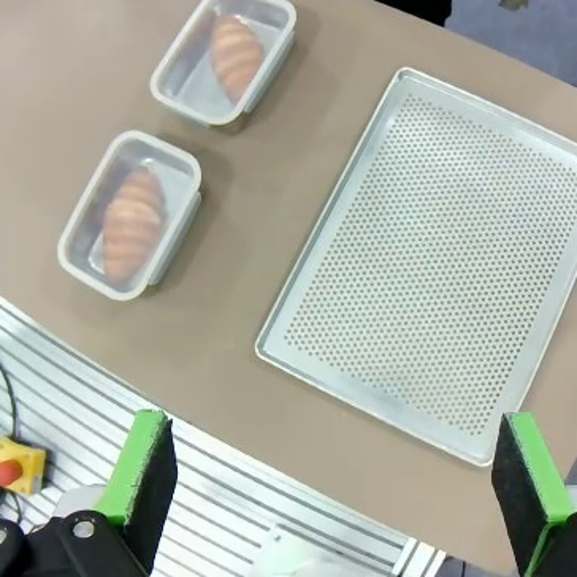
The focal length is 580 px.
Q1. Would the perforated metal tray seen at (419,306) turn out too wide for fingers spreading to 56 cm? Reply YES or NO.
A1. NO

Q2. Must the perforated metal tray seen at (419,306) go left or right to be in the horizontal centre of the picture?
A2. left

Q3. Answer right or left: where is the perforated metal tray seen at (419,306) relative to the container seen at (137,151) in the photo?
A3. right

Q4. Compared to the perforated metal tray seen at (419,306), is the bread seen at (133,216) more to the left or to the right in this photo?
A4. left

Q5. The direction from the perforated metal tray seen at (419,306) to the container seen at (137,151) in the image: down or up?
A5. up

